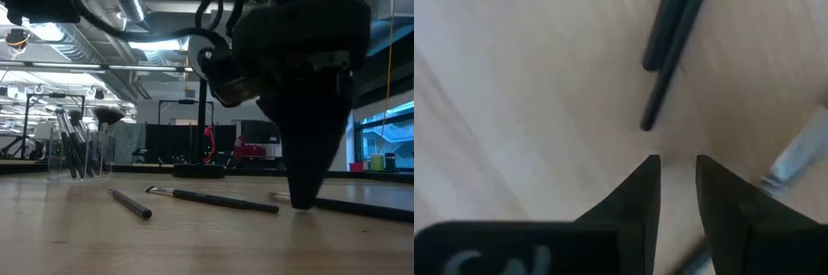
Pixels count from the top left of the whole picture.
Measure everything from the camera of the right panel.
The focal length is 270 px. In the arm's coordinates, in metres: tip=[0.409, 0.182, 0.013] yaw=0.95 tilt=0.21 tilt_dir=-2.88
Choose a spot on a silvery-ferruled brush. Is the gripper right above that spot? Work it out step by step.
Silvery-ferruled brush: pixel (808, 143)
Spot straight below the gripper: (680, 173)
Gap right in the image ≈ 0.046 m
Gap up in the image ≈ 0.015 m
Image right, in the arm's axes = (cos(yaw), sin(yaw)) = (cos(0.95), sin(0.95)) = (0.582, 0.813)
Image up, in the arm's axes = (-sin(yaw), cos(yaw)) = (-0.813, 0.582)
Move = gap right × image right + gap up × image up = 0.046 × (0.582, 0.813) + 0.015 × (-0.813, 0.582) = (0.015, 0.046) m
Target = tip + move = (0.409, 0.182) + (0.015, 0.046) = (0.424, 0.228) m
Distance to move = √(0.015² + 0.046²) = 0.048 m
Lined up (within 0.02 m)? 0.048 ≥ 0.02, so no
